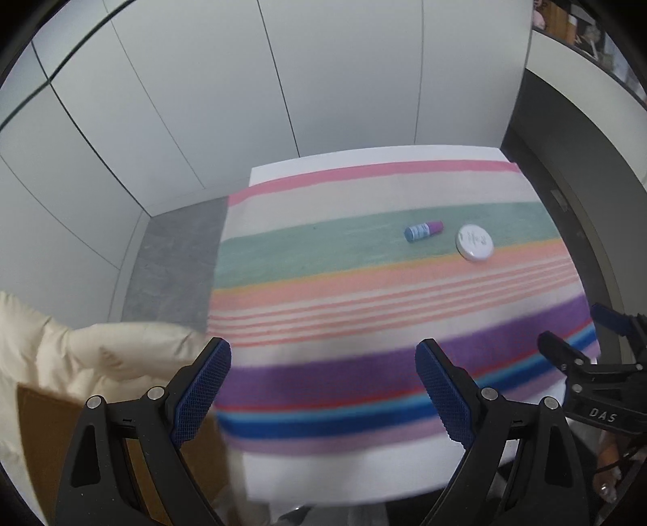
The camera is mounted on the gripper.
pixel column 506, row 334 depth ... 242 mm
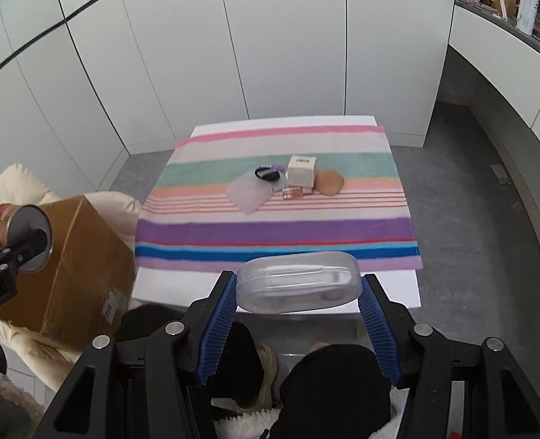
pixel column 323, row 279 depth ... 116 mm
